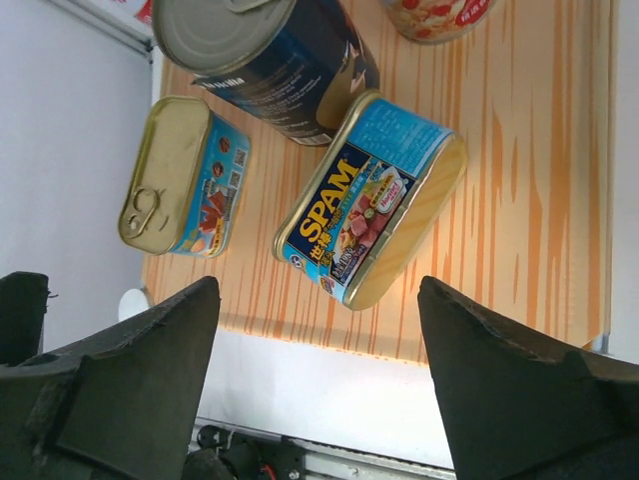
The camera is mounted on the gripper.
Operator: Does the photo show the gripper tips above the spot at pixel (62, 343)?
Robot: yes
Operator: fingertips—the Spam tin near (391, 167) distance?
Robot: around 6.4 cm
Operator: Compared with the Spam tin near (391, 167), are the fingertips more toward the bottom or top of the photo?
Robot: bottom
